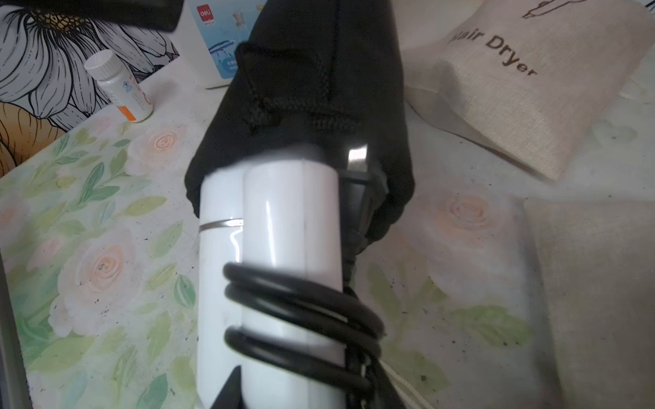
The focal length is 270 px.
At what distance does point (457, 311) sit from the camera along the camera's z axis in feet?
0.674

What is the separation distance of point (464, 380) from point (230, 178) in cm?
19.3

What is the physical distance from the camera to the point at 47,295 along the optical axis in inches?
9.61

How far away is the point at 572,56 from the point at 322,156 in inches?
10.98

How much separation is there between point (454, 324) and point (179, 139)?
36.4 centimetres

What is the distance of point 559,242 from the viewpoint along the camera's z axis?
0.188 m

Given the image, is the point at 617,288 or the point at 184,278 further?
the point at 184,278

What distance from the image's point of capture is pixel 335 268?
8.0cm

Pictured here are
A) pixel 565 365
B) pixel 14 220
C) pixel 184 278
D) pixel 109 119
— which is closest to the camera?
pixel 565 365

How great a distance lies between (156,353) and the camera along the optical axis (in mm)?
206

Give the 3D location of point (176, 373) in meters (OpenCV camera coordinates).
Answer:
(-0.122, 0.127, 0.197)

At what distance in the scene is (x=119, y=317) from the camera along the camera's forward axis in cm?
22.5

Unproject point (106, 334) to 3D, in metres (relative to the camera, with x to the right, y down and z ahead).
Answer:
(-0.201, 0.110, 0.218)

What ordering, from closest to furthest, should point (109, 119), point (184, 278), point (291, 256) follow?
point (291, 256), point (184, 278), point (109, 119)

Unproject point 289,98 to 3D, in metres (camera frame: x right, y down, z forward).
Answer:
(-0.016, -0.039, 0.109)

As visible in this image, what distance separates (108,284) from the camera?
0.803 feet

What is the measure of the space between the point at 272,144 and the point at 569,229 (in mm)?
200

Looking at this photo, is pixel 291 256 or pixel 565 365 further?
pixel 565 365

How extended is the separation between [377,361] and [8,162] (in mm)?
614

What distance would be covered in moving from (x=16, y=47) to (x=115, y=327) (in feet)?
1.359

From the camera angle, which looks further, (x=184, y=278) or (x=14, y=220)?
(x=14, y=220)

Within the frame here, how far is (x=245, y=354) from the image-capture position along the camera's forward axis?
0.224 ft

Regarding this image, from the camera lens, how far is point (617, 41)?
0.270 metres
